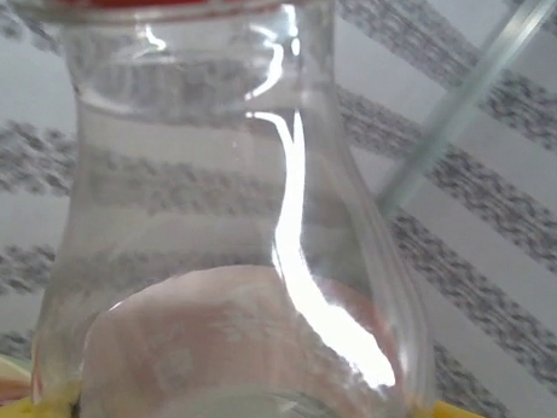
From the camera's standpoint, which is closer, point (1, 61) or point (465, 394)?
point (1, 61)

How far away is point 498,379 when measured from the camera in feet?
2.470

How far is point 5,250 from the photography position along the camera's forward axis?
44.8 cm

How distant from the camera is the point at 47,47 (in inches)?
14.23

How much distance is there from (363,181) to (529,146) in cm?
24.7

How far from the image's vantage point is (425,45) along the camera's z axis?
68.2cm

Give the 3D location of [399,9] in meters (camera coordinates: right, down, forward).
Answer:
(0.144, -0.239, 0.600)

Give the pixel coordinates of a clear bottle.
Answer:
(231, 308)

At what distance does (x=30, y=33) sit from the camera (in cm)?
34.6

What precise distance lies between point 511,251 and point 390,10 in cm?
40.8

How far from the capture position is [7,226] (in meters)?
0.433

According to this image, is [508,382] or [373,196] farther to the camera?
[373,196]

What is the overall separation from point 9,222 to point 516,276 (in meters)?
0.700

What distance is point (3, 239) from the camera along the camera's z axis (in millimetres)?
439

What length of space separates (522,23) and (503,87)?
95 millimetres

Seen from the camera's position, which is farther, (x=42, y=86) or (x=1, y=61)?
(x=42, y=86)

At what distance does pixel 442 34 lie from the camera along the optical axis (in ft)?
2.266

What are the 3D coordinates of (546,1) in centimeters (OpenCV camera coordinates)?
(39.1, -30.3, 75.1)
